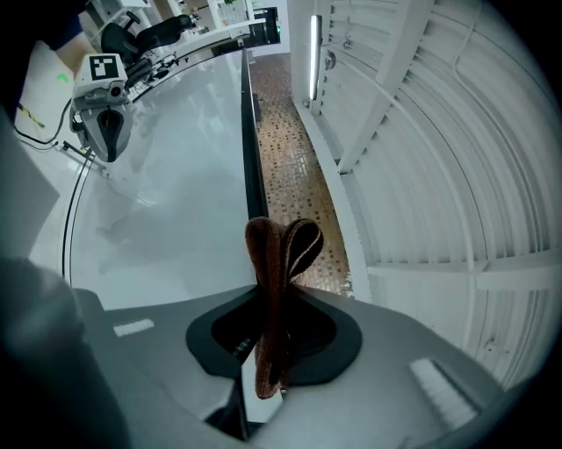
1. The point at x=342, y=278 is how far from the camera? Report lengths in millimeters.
1429 millimeters.
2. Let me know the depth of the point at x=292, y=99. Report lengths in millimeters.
2346 millimeters.
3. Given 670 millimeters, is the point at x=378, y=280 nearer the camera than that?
No.
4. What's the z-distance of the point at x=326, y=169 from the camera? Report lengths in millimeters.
1832 millimeters.
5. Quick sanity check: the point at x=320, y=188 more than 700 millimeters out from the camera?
Yes.
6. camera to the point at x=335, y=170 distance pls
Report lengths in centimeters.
182 centimeters.
